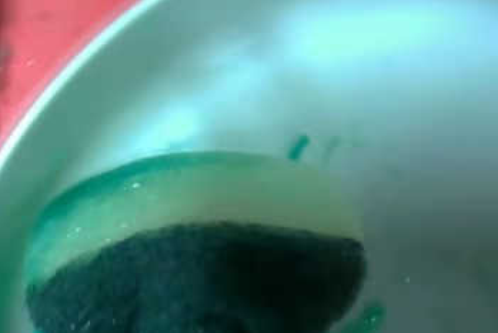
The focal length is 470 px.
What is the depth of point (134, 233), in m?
0.090
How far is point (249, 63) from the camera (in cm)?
9.0
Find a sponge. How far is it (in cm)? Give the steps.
Position in the image: (196, 262)
Opposite edges: (26, 287), (329, 325)
Size in the image = sqrt((329 - 26)**2 + (325 - 287)**2) = 305 px
True size ~ 6.3 cm
Distance from the camera = focal length * true size / size in the image = 470 * 6.3 / 305 = 9.7 cm
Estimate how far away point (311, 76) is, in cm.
9.1
